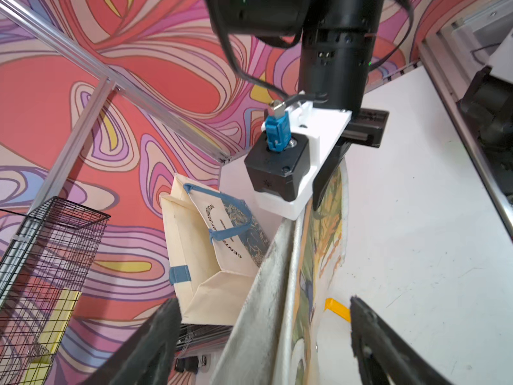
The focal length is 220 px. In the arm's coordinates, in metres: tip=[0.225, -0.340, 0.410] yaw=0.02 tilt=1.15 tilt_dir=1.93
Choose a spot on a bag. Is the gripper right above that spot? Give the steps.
Bag: at (216, 238)
Going straight down, the gripper lands at: (405, 328)
Error right in the image ≈ -0.226 m
Error up in the image ≈ 0.133 m
Image right, in the arm's axes = (cos(yaw), sin(yaw)) = (cos(0.02), sin(0.02)) = (1.000, 0.020)
Image up, in the arm's axes = (-sin(yaw), cos(yaw)) = (-0.020, 1.000)
Move = error right × image right + error up × image up = -0.226 × (1.000, 0.020) + 0.133 × (-0.020, 1.000) = (-0.229, 0.128) m
Goal = tip + move = (0.225, -0.340) + (-0.229, 0.128) = (-0.004, -0.212) m
Distance to move = √((-0.229)² + 0.128²) = 0.262 m
Lined up (within 0.02 m)? 0.262 ≥ 0.02, so no
